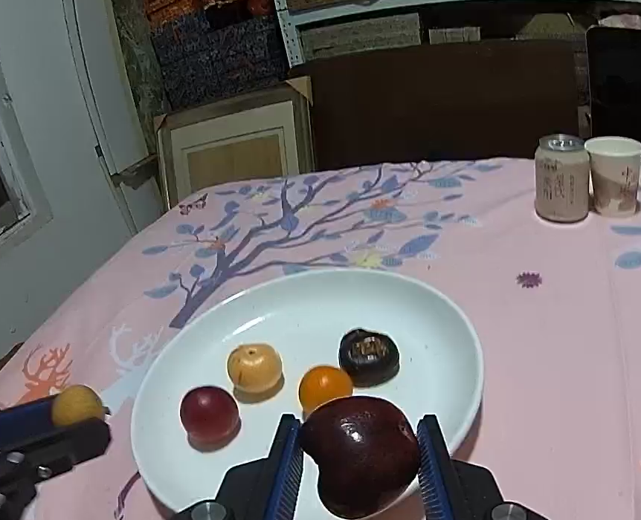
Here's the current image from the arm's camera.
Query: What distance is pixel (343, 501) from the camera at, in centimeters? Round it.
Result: 10 cm
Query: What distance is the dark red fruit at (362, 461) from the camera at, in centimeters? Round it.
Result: 10 cm
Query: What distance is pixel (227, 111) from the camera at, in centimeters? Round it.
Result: 154 cm
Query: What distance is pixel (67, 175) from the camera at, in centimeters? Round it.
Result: 141 cm
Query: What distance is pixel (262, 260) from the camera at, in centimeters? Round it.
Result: 54 cm
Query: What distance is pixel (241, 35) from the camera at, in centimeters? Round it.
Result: 152 cm
